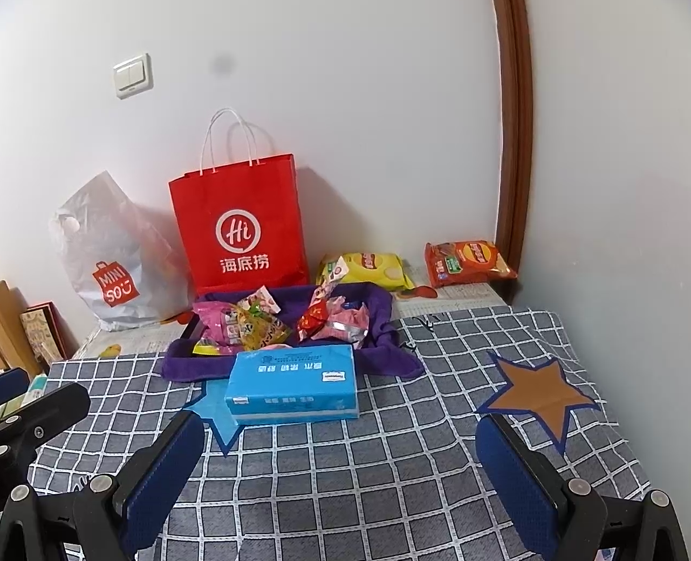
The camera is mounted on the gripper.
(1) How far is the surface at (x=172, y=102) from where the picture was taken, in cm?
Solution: It's roughly 54.7 centimeters from the lens.
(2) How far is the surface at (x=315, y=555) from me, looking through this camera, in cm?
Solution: The camera is 22.7 centimeters from the surface at (x=315, y=555).
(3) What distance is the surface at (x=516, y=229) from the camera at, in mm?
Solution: Around 706 millimeters.
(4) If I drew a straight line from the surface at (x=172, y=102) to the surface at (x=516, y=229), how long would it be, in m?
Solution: Roughly 0.805 meters.
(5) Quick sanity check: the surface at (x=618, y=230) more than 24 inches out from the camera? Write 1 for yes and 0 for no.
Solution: 0
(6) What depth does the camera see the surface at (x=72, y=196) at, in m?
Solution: The depth is 0.413 meters.
